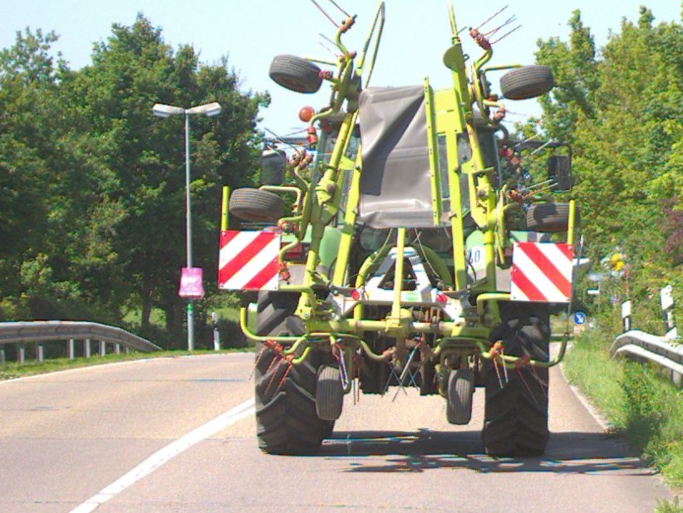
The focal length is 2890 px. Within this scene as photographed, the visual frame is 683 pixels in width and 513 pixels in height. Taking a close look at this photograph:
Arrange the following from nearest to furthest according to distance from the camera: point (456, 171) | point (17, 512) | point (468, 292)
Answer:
point (17, 512) < point (456, 171) < point (468, 292)

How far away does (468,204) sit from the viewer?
2069 cm

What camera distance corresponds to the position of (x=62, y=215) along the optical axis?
77.4 metres

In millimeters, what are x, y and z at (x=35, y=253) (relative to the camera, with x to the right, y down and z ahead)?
(-8211, -77, 77863)

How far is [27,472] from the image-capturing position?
2081 centimetres

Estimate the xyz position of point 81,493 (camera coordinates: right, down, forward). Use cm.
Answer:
(-172, 156, 1915)

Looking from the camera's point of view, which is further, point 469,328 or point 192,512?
point 469,328

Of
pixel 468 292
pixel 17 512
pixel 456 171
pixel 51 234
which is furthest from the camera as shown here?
pixel 51 234

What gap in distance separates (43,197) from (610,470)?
50.7 metres

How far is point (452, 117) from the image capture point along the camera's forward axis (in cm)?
2016

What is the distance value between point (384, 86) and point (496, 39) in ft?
3.00

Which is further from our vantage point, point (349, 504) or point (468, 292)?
point (468, 292)

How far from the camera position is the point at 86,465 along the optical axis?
21.9 meters

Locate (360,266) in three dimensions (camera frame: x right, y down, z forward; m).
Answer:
(0.13, 0.07, 20.78)

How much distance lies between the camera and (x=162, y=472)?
826 inches

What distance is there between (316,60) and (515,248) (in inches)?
78.1

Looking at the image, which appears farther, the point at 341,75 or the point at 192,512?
the point at 341,75

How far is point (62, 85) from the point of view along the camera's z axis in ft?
253

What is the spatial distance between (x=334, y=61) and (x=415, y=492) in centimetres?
339

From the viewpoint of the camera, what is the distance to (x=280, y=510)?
59.3 ft

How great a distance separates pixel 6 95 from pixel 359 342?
5656 centimetres

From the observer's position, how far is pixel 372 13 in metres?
21.0

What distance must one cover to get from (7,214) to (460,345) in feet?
153
